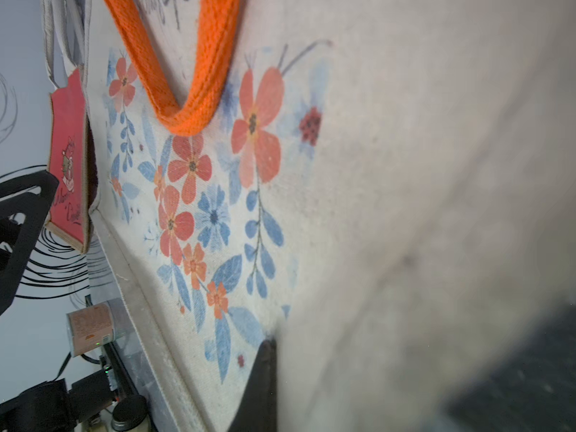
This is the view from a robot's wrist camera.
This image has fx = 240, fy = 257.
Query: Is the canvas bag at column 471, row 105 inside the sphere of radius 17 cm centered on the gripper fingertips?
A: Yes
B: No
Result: A
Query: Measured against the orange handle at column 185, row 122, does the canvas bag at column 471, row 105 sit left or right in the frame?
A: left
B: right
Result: B
